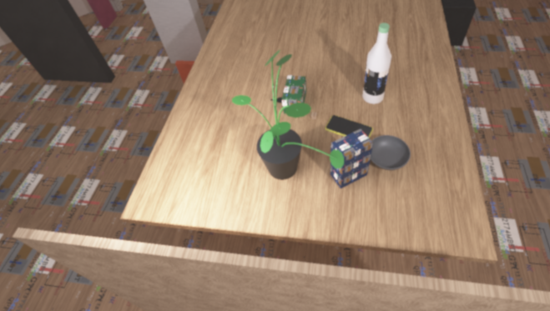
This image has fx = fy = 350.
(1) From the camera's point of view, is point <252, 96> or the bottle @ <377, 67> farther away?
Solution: point <252, 96>
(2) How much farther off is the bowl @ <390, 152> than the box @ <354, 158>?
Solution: about 15.6 centimetres
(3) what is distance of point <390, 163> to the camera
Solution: about 108.1 centimetres
